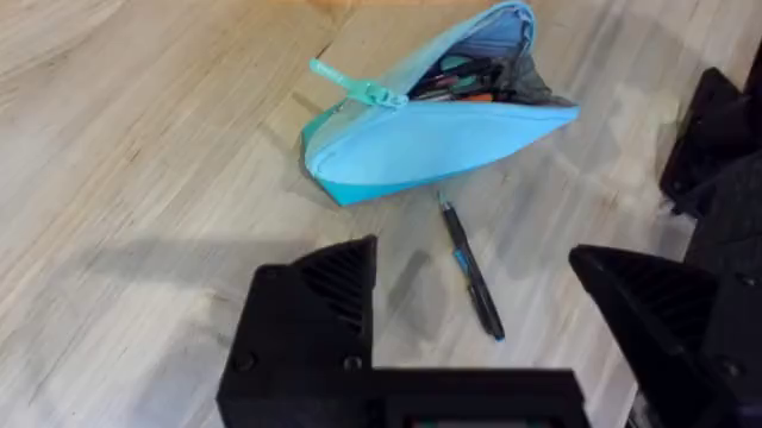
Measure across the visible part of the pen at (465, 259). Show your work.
Real span ≈ 14.4 cm
Edges: (438, 193), (498, 340)
Span in pixels = sqrt((498 - 438)^2 + (340 - 193)^2) = 159 px
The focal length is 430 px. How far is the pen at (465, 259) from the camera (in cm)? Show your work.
Depth = focal length * real span / span in pixels = 430 * 14.4 / 159 = 38.9 cm
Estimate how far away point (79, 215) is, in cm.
30.6
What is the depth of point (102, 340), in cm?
29.8
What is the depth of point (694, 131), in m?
0.519
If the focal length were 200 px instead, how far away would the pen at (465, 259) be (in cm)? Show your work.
Depth = focal length * real span / span in pixels = 200 * 14.4 / 159 = 18.1 cm
